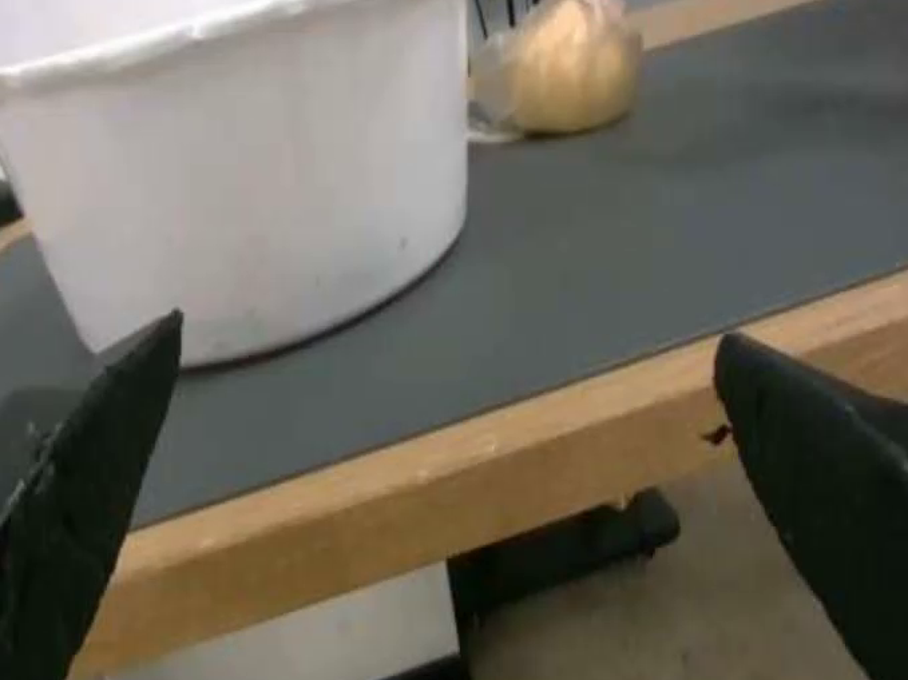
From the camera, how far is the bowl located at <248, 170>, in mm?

230 millimeters

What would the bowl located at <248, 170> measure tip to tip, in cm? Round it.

18 centimeters

